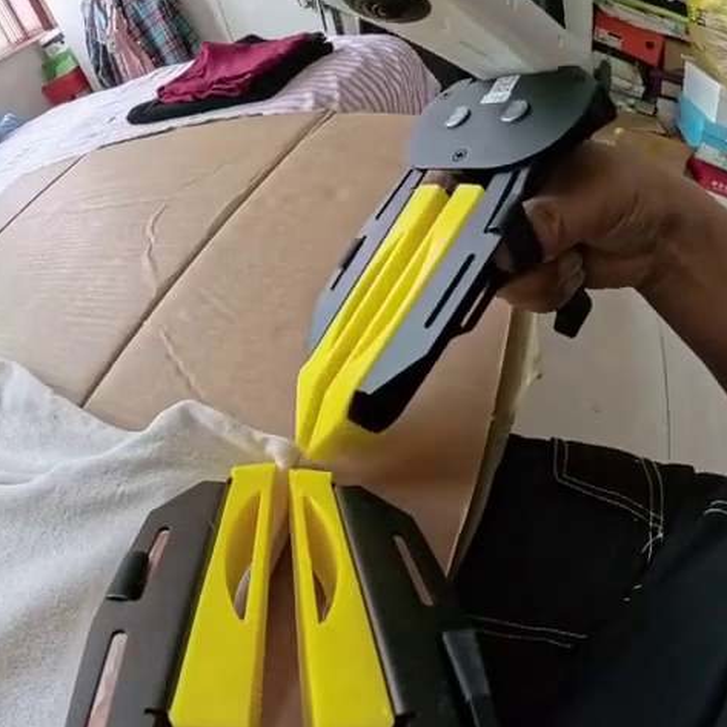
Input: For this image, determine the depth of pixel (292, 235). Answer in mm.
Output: Estimated at 406 mm.
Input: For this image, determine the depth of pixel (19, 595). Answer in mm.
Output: Estimated at 173 mm.
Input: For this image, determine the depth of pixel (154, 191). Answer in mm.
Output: Estimated at 536 mm.
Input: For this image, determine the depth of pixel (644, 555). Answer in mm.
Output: Estimated at 231 mm.
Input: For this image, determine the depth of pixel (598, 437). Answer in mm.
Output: Estimated at 1070 mm.
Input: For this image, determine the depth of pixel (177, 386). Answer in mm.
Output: Estimated at 297 mm.
